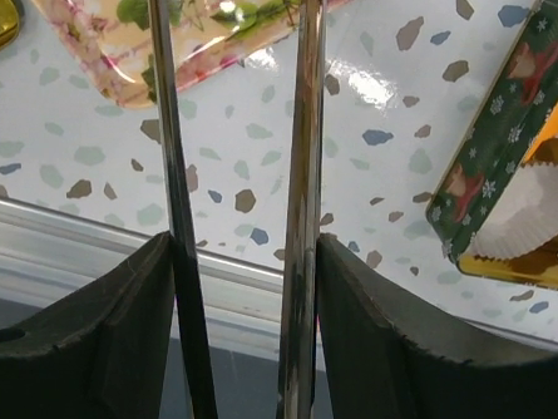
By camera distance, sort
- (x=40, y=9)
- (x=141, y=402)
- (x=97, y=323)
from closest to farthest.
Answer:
(x=97, y=323) → (x=141, y=402) → (x=40, y=9)

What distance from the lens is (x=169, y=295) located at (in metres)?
0.135

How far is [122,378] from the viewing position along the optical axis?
0.281ft

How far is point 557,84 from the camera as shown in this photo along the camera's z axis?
0.254 m

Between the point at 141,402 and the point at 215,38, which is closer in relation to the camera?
the point at 141,402

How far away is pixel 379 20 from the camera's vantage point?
0.909 ft

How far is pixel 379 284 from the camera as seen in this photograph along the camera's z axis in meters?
0.104

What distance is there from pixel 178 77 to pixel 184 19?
0.032 metres

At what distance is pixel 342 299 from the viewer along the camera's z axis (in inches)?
4.26

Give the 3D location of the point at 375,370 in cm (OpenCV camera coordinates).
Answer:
(1.6, 2.6, 8.2)

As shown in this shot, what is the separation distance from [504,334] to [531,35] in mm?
264

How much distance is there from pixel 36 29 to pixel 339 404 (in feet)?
0.832

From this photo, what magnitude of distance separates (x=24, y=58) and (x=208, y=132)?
0.115 m

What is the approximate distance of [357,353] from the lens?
0.309 ft

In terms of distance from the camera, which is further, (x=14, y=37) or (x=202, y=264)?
(x=202, y=264)

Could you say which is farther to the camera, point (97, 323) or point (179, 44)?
point (179, 44)

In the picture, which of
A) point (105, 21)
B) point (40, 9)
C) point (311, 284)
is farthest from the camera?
point (105, 21)

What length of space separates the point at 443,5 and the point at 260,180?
151mm

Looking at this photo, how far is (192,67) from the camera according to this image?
0.273 meters

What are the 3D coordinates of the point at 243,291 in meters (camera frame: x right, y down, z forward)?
(-0.027, 0.063, 0.382)

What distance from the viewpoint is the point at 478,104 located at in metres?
0.313

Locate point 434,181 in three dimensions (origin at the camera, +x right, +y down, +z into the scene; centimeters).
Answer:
(10.6, -1.9, 34.2)
